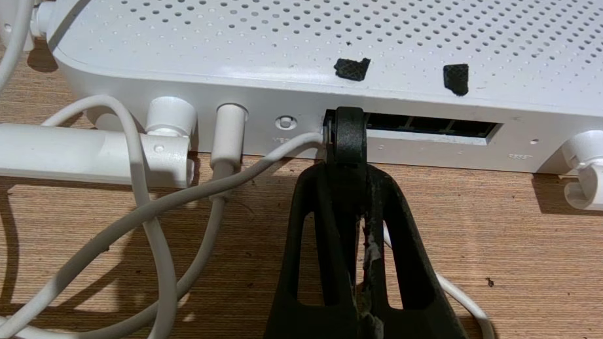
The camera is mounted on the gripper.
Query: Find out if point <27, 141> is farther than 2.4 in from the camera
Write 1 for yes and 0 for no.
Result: 1
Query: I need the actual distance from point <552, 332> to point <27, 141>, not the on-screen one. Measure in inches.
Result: 6.0 in.
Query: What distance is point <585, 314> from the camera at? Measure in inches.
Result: 4.9 in.
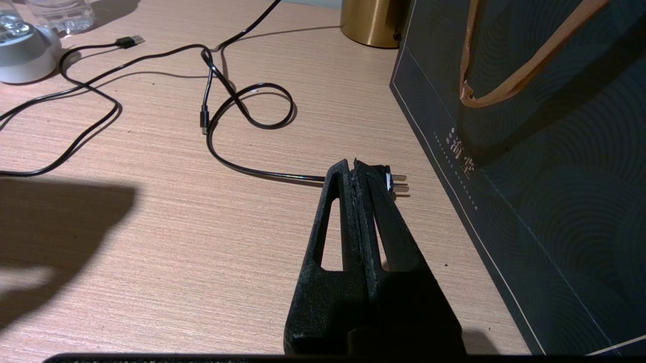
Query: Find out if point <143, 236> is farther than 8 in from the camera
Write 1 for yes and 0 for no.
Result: 1
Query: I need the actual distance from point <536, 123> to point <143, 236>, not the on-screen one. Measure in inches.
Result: 11.1 in.
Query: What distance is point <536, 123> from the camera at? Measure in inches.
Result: 7.6 in.
